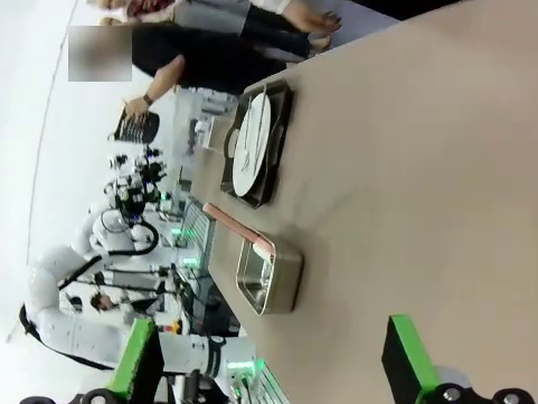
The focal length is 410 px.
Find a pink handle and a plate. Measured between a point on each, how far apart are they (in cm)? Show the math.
Pink handle: pixel (246, 233), depth ≈ 69.1 cm
Plate: pixel (253, 135), depth ≈ 98.9 cm
Offset across the image ≈ 23.0 cm
Depth offset = 98.9 − 69.1 = 29.8 cm
Total distance = √(offset across the image² + depth offset²) = √(23.0² + 29.8²) = 37.6 cm
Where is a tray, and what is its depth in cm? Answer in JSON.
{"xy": [281, 96], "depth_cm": 84.9}
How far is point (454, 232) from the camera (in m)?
0.370
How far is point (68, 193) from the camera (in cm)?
408.9
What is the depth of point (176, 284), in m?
2.607
